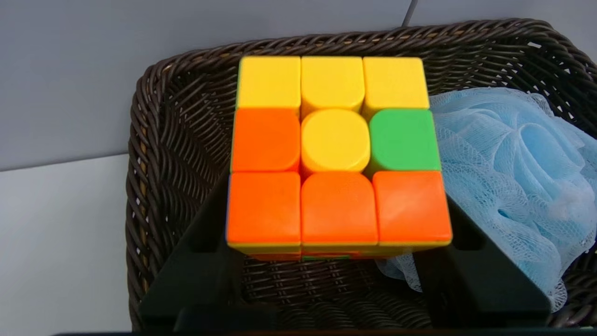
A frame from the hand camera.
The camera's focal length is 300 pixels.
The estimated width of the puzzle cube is 19 millimeters.
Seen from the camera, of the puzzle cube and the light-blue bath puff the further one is the light-blue bath puff.
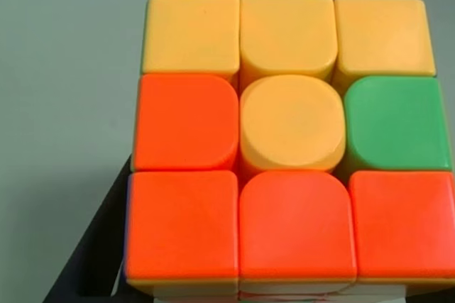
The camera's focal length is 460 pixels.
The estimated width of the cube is 20 millimeters.
